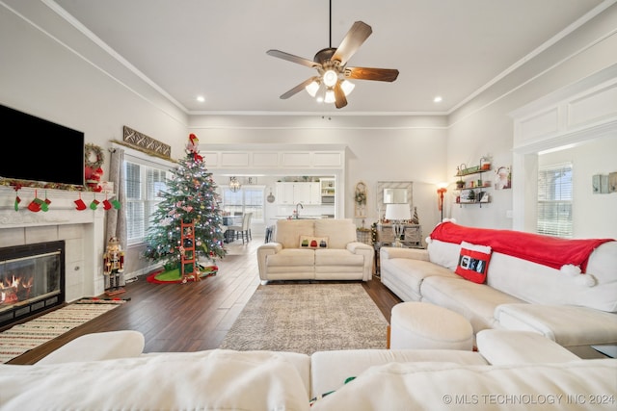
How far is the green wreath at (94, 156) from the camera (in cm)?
328.9
